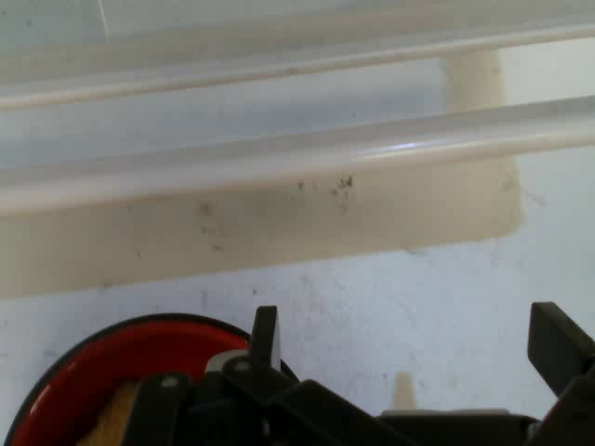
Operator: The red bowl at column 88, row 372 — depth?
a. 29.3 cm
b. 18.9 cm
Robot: a
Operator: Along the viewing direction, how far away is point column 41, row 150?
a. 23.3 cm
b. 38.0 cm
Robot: b
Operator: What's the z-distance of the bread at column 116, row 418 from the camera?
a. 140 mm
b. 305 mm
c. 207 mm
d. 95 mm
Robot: b
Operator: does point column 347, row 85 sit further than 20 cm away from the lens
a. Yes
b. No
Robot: a
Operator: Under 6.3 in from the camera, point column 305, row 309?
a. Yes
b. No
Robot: b
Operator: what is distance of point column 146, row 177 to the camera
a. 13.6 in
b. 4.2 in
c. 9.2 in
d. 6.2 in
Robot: c
